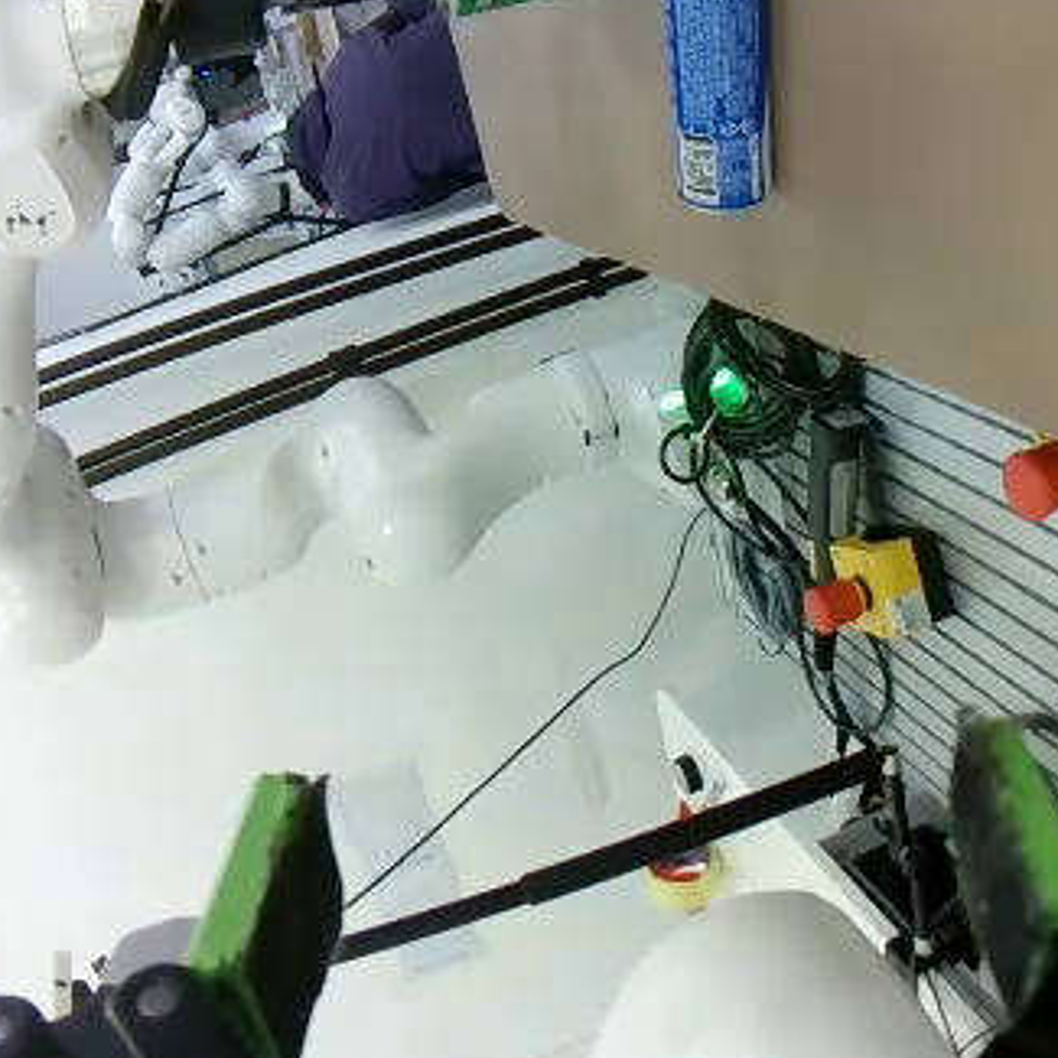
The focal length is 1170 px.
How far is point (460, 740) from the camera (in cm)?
179.7
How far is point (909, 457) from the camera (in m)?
0.88
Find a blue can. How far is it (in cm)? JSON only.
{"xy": [717, 47], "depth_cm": 56.8}
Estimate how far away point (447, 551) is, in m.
1.02
